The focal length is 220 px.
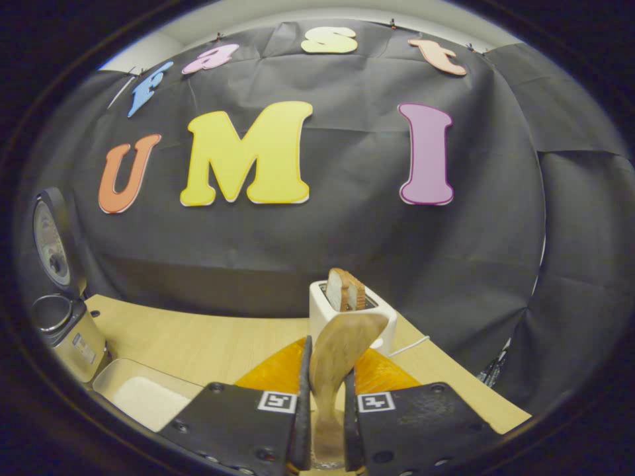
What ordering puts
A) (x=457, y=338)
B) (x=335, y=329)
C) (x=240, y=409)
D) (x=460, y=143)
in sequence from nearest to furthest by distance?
(x=240, y=409)
(x=335, y=329)
(x=460, y=143)
(x=457, y=338)

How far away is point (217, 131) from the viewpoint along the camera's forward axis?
1.572ft

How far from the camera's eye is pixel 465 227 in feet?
1.611

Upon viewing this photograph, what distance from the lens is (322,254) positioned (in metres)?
0.510

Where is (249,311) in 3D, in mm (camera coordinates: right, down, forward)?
(-192, 227, 550)

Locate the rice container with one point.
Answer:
(133, 391)

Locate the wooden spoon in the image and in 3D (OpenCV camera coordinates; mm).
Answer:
(338, 357), at (10, 67, 93)

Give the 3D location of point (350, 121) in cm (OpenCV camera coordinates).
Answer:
(7.8, -33.1, 46.7)

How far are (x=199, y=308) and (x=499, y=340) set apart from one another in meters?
0.961

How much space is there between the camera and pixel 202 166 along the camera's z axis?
48.8 cm

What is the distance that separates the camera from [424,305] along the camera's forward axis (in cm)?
55.5

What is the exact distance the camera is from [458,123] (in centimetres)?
42.7

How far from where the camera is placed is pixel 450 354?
49.8 cm

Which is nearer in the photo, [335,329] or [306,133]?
[335,329]

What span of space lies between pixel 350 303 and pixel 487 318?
46.8 cm

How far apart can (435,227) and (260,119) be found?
551mm

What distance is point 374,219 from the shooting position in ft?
1.625

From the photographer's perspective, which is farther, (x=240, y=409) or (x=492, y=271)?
(x=492, y=271)

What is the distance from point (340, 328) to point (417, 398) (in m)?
0.055
